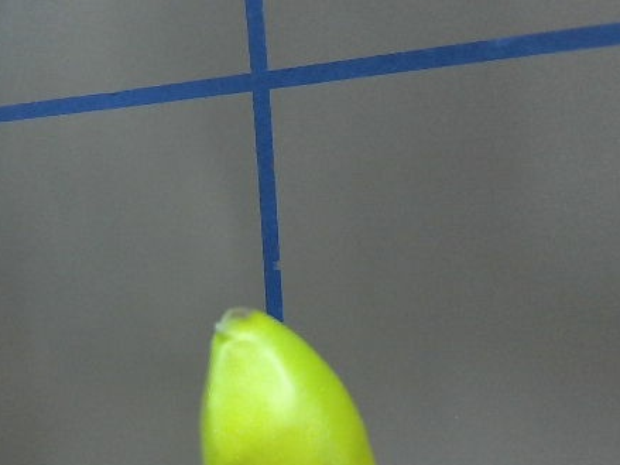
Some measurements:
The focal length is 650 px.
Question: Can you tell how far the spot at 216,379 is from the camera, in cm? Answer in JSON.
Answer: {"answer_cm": 14.2}

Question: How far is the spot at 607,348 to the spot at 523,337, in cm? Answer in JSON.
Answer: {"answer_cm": 3.9}

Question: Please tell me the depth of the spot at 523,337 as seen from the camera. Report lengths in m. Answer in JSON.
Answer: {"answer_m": 0.337}

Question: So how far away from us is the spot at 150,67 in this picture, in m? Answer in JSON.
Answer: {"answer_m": 0.381}

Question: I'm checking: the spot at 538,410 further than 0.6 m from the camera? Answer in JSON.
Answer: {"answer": false}

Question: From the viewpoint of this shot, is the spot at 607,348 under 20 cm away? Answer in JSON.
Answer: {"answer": false}

